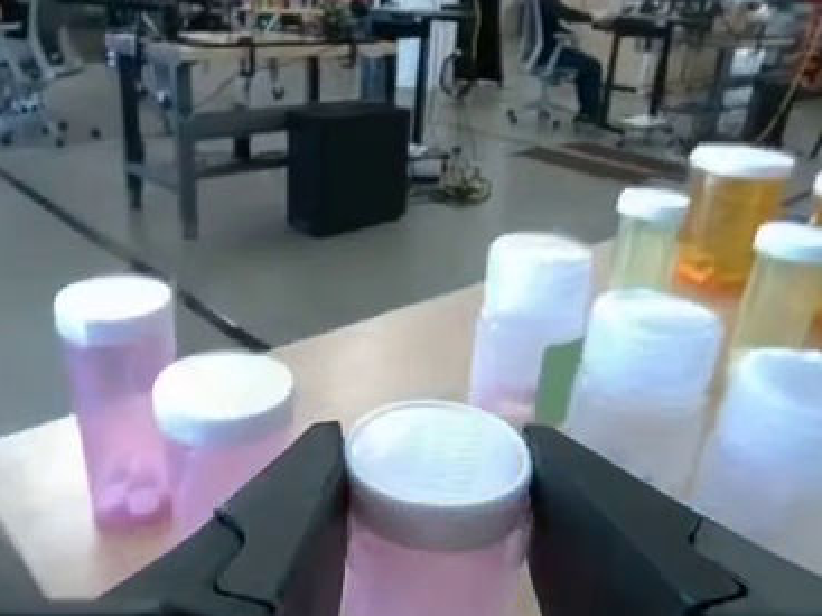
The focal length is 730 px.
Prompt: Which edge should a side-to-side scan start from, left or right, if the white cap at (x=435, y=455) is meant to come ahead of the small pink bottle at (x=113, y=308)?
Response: Right

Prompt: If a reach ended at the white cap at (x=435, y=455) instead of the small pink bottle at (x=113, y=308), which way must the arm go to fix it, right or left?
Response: Left

